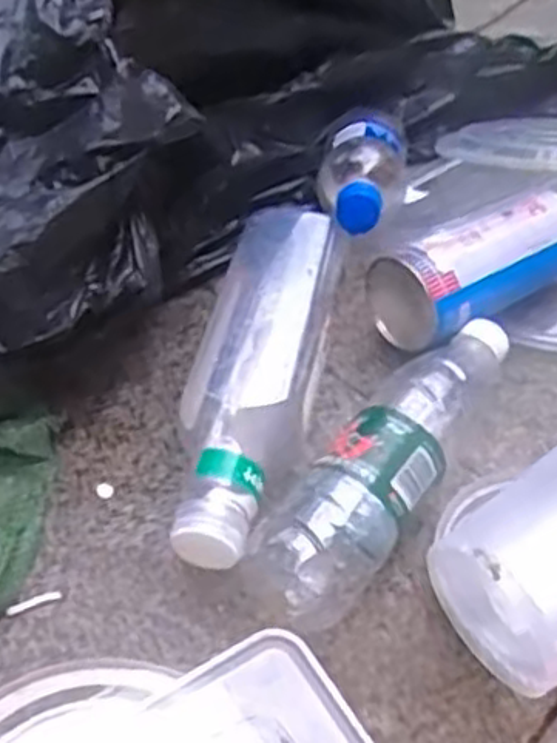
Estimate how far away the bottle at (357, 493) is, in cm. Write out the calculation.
Opposite edges: (491, 322), (271, 615)
Actual size ≈ 21.5 cm
Size in pixels = √((491 - 271)² + (615 - 322)²) = 366 px
Focal length ≈ 940 px
Distance from the camera = focal length · actual size / size in pixels = 940 · 21.5 / 366 = 55.2 cm
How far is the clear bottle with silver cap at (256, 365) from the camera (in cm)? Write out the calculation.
Opposite edges: (289, 205), (205, 569)
Actual size ≈ 23.1 cm
Size in pixels = √((289 - 205)² + (569 - 205)²) = 374 px
Distance from the camera = focal length · actual size / size in pixels = 940 · 23.1 / 374 = 58.1 cm
